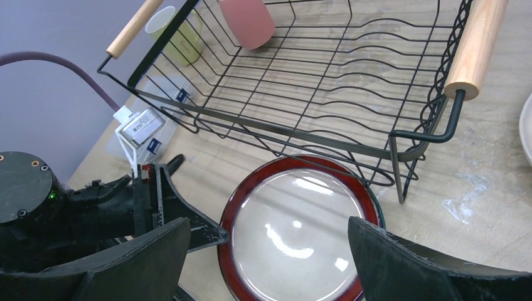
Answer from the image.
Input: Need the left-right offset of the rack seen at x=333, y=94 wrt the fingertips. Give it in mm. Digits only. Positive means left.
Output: -106
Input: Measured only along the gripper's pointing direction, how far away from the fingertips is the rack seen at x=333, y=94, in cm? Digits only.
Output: 30.0
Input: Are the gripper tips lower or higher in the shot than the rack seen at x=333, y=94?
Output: lower
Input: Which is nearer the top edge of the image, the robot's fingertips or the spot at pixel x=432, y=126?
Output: the spot at pixel x=432, y=126
